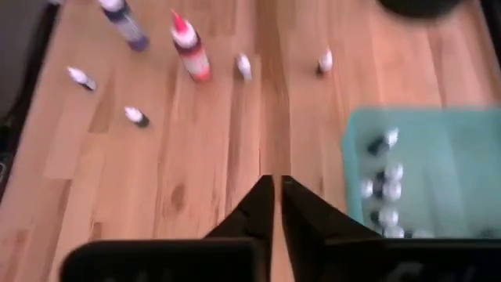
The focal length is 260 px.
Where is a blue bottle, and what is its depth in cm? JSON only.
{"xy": [124, 23], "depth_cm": 37.0}
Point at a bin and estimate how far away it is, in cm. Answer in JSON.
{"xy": [427, 141], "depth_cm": 35.3}
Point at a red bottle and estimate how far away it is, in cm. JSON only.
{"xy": [189, 47], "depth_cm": 32.7}
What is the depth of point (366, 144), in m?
0.356
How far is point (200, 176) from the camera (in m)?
0.355
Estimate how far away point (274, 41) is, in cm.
41.7
